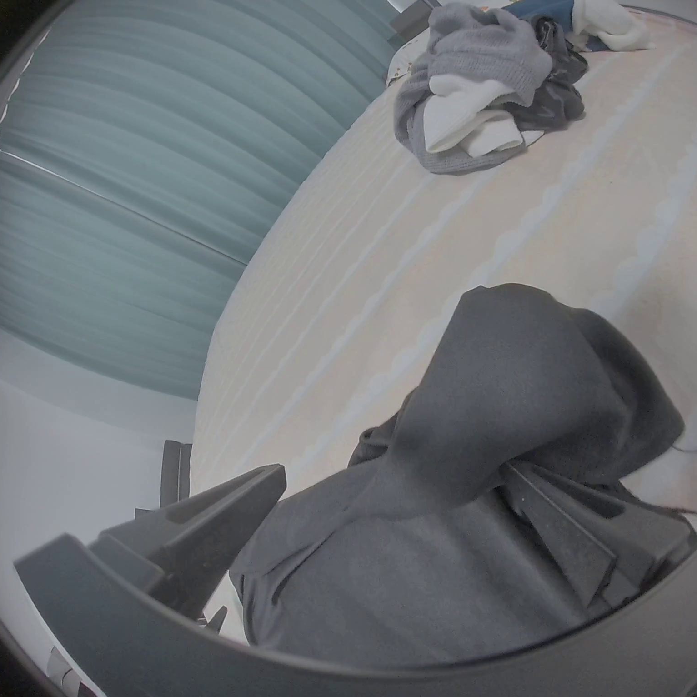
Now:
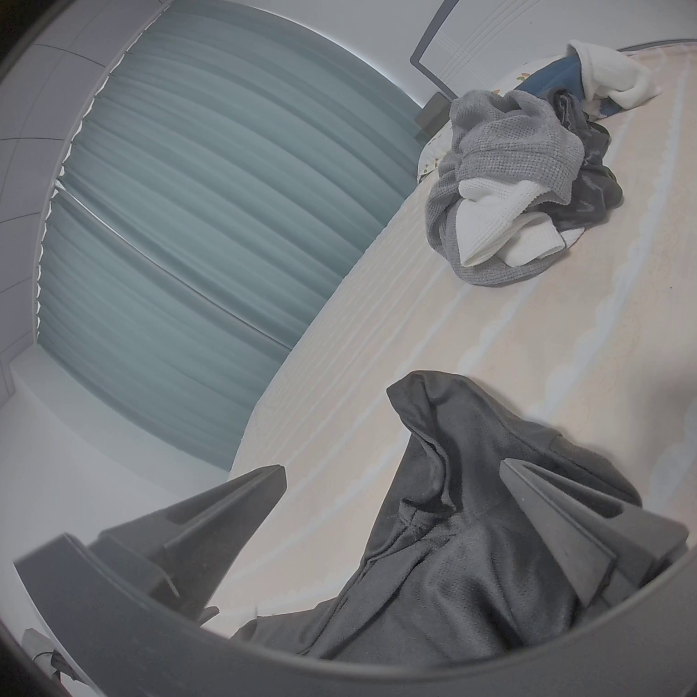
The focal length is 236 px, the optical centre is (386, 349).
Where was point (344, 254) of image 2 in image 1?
[303, 160]
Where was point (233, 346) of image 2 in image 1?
[187, 268]
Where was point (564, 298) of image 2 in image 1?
[517, 183]
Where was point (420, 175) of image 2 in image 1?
[391, 78]
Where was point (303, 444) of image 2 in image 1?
[272, 341]
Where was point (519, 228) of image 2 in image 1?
[482, 122]
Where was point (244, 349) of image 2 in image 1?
[200, 271]
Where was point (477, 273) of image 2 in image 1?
[440, 160]
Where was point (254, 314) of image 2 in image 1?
[207, 232]
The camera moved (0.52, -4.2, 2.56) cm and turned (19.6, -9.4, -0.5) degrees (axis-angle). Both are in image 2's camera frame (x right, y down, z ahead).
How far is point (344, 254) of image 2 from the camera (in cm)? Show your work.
Match in image 1: (303, 160)
Lens distortion: too large to triangulate
Estimated depth ≈ 133.9 cm
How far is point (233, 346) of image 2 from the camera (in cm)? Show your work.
Match in image 1: (187, 268)
Lens distortion: too large to triangulate
Estimated depth ≈ 144.2 cm
